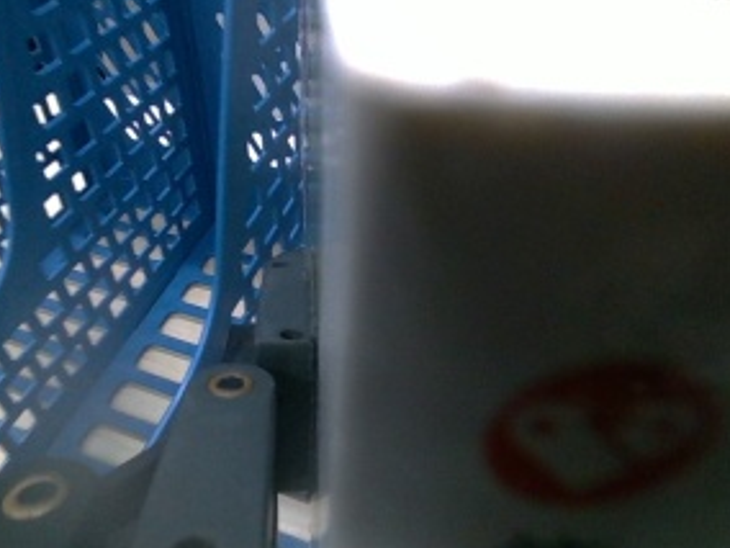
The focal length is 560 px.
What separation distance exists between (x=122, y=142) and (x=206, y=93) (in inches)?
2.53

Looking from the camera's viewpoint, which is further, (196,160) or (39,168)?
(196,160)

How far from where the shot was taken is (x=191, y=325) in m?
0.30

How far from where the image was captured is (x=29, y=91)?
17.8cm

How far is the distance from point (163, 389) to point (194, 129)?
0.452ft

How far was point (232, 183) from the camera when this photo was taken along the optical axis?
167 millimetres

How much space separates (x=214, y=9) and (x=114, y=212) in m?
0.10

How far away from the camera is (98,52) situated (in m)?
0.21

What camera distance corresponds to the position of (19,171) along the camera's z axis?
0.600ft

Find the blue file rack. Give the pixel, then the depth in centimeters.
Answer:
[16,212], 18.7 centimeters

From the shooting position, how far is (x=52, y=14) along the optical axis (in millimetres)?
180

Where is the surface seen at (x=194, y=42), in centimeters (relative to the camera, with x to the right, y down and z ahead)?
(-8.3, -11.3, 26.1)

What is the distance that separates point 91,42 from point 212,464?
0.20m

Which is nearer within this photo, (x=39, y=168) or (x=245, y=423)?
(x=245, y=423)

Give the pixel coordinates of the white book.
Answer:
(582,274)

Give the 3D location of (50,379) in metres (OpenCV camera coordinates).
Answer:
(-0.145, 0.049, 0.243)

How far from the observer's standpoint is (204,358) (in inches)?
7.01

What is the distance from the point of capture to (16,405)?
0.21 meters

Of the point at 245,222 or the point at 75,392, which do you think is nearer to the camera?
the point at 245,222
